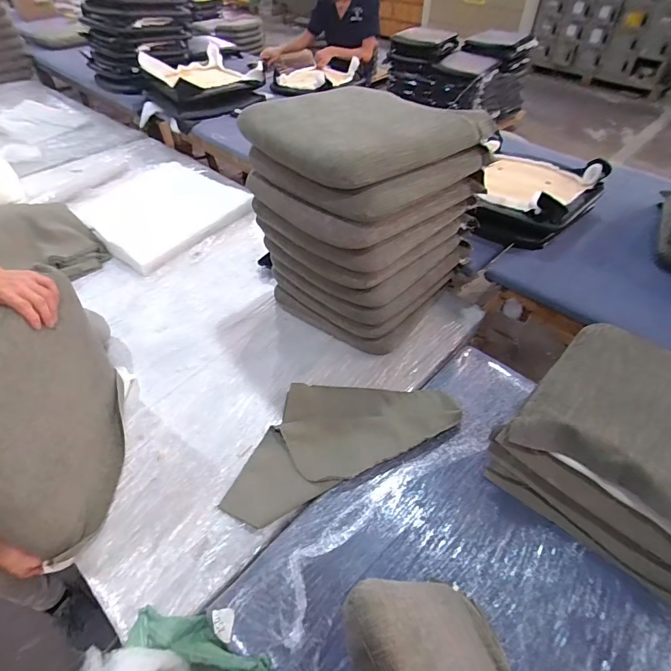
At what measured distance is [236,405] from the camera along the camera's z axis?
1.051 metres

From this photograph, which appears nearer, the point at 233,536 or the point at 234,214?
the point at 233,536

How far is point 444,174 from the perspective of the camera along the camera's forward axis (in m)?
0.912

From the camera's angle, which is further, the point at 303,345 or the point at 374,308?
the point at 303,345

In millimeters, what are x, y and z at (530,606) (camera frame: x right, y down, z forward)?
(357, 495, 762)

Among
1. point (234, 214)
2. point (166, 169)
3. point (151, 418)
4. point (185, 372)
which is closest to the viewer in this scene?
point (151, 418)

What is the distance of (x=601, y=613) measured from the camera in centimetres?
76.8

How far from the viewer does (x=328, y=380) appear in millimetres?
1114

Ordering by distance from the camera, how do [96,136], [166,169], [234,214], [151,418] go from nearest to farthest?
1. [151,418]
2. [234,214]
3. [166,169]
4. [96,136]

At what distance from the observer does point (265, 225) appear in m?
1.095

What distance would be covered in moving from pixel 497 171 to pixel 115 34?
1987 millimetres

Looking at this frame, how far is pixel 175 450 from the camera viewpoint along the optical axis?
943 millimetres

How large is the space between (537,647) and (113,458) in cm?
92.1

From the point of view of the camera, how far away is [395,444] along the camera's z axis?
929 millimetres

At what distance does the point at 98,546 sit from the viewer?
0.817m

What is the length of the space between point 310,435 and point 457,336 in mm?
543

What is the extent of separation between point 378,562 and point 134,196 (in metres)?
1.586

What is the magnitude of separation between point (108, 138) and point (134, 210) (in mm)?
836

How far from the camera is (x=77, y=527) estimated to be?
2.666 ft

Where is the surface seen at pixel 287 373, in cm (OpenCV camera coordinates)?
(-12.8, 10.0, 111.0)

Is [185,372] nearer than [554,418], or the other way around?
[554,418]

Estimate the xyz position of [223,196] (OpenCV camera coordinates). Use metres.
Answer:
(-0.448, -0.558, 1.671)

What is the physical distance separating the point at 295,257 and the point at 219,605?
784 mm
